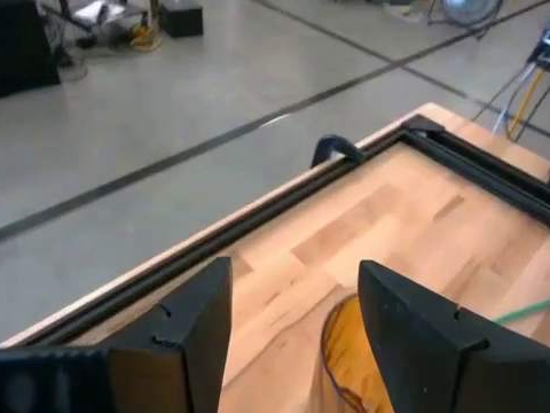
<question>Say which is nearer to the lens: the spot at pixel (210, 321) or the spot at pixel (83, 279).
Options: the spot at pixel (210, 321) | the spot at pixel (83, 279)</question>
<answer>the spot at pixel (210, 321)</answer>
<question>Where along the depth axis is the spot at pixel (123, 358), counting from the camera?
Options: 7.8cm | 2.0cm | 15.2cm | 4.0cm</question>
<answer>4.0cm</answer>
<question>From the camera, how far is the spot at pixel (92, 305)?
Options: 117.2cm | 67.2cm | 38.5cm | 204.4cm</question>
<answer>38.5cm</answer>
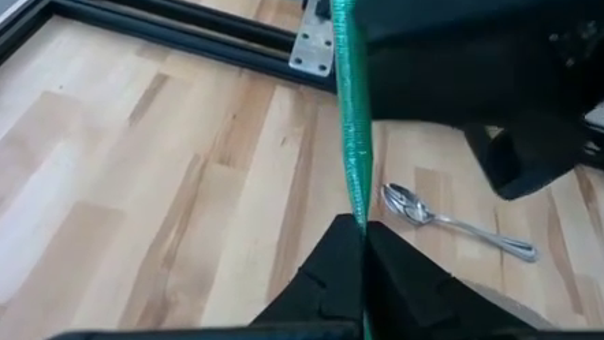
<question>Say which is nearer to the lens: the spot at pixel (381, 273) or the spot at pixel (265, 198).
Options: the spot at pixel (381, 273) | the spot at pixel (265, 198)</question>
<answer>the spot at pixel (381, 273)</answer>
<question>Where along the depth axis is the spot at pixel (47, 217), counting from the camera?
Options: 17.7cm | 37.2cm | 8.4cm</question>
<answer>37.2cm</answer>
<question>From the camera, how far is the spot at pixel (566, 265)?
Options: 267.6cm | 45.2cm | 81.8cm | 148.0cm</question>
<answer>45.2cm</answer>
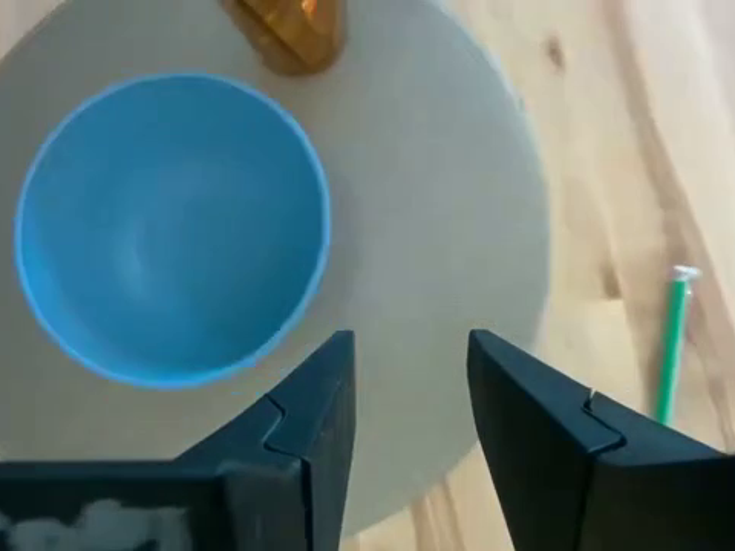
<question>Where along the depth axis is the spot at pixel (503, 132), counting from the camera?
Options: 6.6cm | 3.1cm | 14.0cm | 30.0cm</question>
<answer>30.0cm</answer>
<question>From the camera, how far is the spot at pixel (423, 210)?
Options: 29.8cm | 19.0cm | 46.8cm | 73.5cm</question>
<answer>29.8cm</answer>
